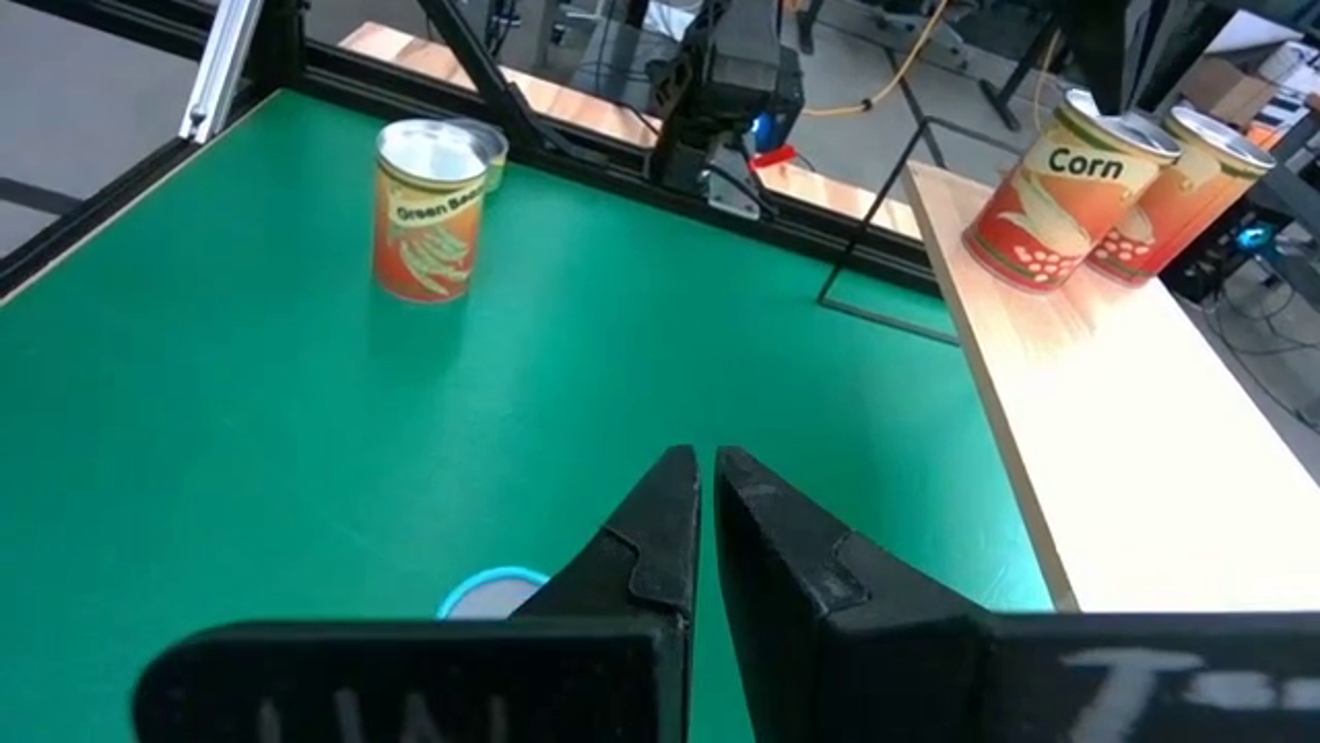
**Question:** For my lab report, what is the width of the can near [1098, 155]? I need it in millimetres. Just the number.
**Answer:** 61

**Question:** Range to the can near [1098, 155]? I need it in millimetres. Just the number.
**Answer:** 366

